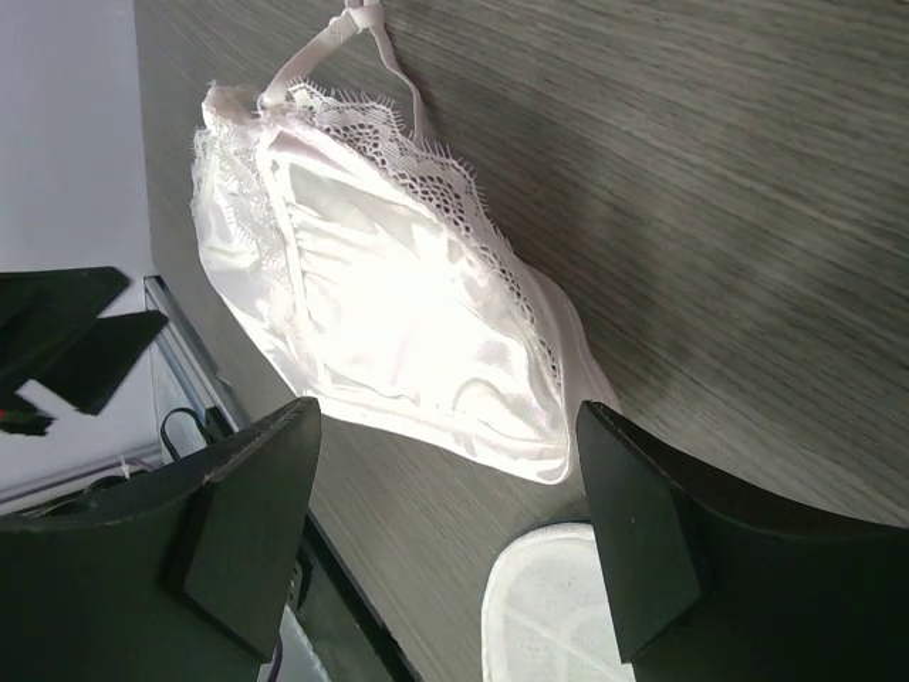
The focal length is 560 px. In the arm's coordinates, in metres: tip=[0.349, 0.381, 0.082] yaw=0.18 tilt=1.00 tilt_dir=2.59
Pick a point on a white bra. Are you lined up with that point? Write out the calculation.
White bra: at (351, 249)
Going straight down, the gripper lands at: (511, 386)
Error right in the picture ≈ -0.044 m
Error up in the picture ≈ 0.038 m
Picture right, in the arm's axes = (cos(yaw), sin(yaw)) = (cos(0.18), sin(0.18)) = (0.984, 0.179)
Picture up, in the arm's axes = (-sin(yaw), cos(yaw)) = (-0.179, 0.984)
Move = error right * picture right + error up * picture up = -0.044 * (0.984, 0.179) + 0.038 * (-0.179, 0.984) = (-0.050, 0.030) m
New position = tip + move = (0.349, 0.381) + (-0.050, 0.030) = (0.299, 0.411) m
Length of the move = sqrt((-0.050)^2 + 0.030^2) = 0.058 m
Lined up (within 0.02 m)? 0.058 >= 0.02, so no
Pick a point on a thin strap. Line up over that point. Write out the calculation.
Thin strap: at (338, 34)
Going straight down, the gripper lands at: (511, 386)
Error right in the picture ≈ -0.104 m
Error up in the picture ≈ 0.114 m
Picture right, in the arm's axes = (cos(yaw), sin(yaw)) = (cos(0.18), sin(0.18)) = (0.984, 0.179)
Picture up, in the arm's axes = (-sin(yaw), cos(yaw)) = (-0.179, 0.984)
Move = error right * picture right + error up * picture up = -0.104 * (0.984, 0.179) + 0.114 * (-0.179, 0.984) = (-0.123, 0.094) m
New position = tip + move = (0.349, 0.381) + (-0.123, 0.094) = (0.226, 0.475) m
Length of the move = sqrt((-0.123)^2 + 0.094^2) = 0.155 m
Lined up to begin with (within 0.02 m)? 0.155 >= 0.02, so no
